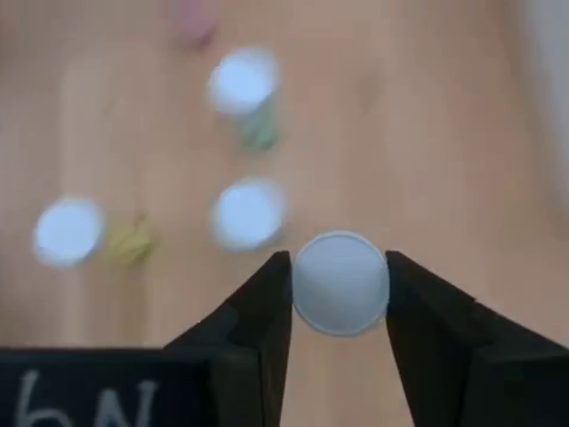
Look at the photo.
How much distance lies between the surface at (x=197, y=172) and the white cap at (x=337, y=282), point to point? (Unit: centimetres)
Around 14.1 cm.
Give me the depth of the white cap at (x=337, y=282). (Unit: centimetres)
Around 9.8 cm.
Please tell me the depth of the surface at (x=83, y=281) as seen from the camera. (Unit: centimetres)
Around 20.8 cm.
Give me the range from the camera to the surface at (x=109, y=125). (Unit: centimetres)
Around 22.4 cm.
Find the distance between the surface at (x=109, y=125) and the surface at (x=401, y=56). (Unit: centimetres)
Around 17.8 cm.
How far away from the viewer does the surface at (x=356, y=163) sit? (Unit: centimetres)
Around 21.6 cm.
